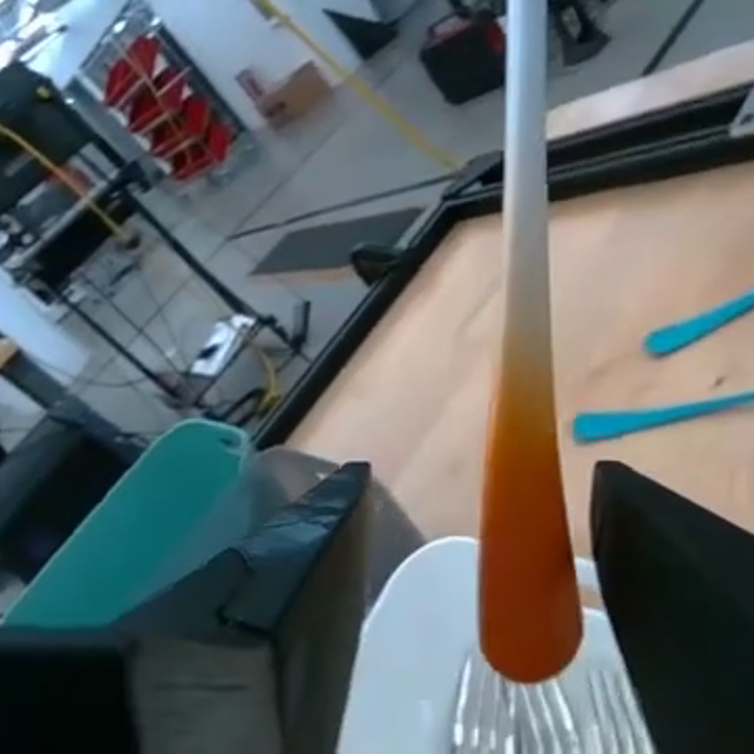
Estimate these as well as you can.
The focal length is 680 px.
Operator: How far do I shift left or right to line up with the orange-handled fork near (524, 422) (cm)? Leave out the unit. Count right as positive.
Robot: 0.6
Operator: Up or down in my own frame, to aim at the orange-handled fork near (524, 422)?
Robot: up
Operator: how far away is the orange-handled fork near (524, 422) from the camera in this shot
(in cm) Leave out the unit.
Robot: 9.6
